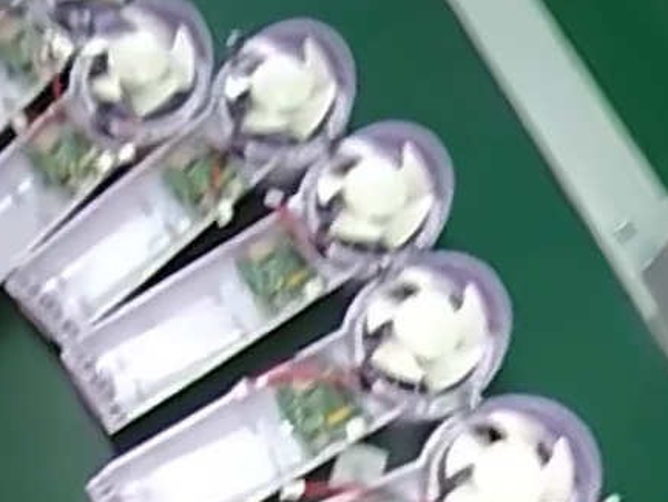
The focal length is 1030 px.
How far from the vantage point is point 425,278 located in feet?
1.395

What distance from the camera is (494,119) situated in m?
0.777

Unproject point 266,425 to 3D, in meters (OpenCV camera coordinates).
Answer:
(-0.028, 0.071, 0.419)

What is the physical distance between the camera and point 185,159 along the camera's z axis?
450 millimetres

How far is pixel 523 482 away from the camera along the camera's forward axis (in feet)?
1.266

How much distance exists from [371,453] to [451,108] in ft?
1.255

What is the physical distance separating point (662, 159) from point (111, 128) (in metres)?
0.285

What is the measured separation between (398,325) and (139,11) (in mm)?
182

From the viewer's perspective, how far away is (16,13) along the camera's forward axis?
0.470 metres

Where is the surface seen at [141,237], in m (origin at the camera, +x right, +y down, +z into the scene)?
(-0.084, -0.006, 0.447)

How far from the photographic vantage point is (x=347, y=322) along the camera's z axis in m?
0.426

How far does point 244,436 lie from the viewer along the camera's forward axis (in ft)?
1.378

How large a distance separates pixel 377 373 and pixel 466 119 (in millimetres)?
391

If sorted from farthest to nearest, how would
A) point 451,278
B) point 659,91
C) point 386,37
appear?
1. point 386,37
2. point 659,91
3. point 451,278

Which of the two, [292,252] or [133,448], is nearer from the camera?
[133,448]

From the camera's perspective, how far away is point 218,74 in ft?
1.533

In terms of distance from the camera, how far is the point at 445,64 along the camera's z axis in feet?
2.342

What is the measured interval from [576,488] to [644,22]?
0.218 meters

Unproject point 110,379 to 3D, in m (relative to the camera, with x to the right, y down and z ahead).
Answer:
(-0.089, 0.051, 0.408)

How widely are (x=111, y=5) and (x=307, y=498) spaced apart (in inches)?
9.40

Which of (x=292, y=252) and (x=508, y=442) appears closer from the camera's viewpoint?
(x=508, y=442)

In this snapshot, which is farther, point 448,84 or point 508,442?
point 448,84

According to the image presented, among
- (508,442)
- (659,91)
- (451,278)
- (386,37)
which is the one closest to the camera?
(508,442)
